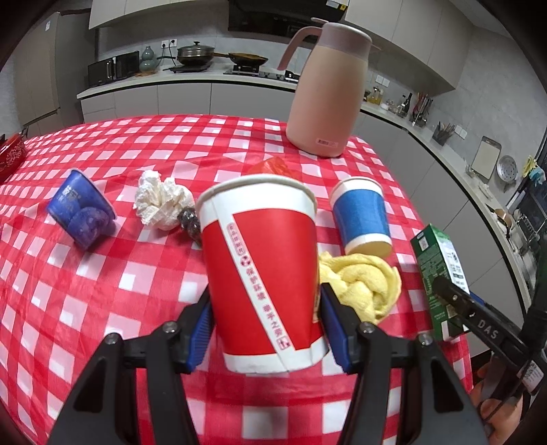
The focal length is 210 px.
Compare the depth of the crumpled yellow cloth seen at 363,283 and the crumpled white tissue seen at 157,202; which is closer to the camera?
The crumpled yellow cloth is closer.

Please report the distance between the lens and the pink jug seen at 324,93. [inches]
Around 10.9 inches.

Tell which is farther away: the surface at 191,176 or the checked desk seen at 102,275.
The surface at 191,176, I'd say.

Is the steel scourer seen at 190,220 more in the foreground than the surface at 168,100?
Yep

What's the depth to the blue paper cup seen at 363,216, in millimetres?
About 196 millimetres from the camera.

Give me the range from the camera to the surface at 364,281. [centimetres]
Roughly 15.5 centimetres from the viewpoint.

